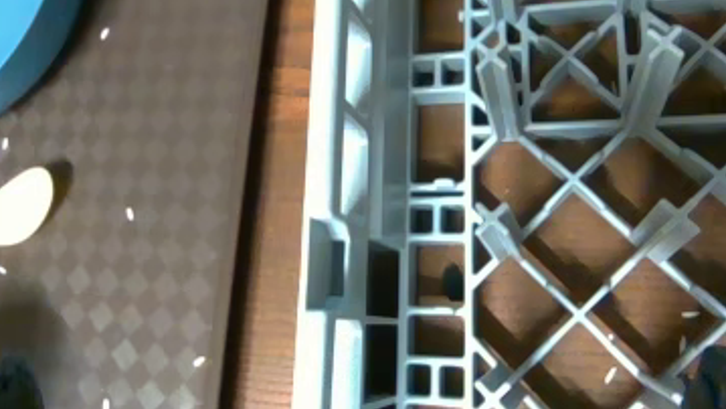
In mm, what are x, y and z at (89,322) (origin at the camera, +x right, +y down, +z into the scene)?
(-141, 61, 340)

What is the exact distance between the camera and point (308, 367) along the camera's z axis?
0.672 ft

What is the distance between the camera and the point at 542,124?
0.922ft

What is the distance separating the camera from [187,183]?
339 mm

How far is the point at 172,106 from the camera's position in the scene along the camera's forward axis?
35.0 centimetres

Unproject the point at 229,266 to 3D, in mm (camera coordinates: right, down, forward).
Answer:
(-64, 29, 317)

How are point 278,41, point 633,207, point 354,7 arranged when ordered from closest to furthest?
point 354,7 → point 633,207 → point 278,41

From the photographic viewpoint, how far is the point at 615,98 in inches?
10.84

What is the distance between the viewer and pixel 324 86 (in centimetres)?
22.2

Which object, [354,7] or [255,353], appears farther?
[255,353]

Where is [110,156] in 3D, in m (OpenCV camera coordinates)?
(-0.138, -0.026, 0.355)

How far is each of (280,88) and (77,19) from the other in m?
0.142

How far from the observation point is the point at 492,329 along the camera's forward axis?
285mm

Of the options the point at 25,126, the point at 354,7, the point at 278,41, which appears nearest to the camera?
the point at 354,7

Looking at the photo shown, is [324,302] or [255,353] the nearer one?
[324,302]

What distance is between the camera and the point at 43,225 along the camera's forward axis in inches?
14.13

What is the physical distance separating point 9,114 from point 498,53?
304 millimetres

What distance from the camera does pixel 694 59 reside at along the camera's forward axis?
265 millimetres

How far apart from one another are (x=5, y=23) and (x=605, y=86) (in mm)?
348

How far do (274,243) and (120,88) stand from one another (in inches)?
5.18

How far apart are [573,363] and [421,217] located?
0.087 meters

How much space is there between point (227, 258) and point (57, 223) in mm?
109
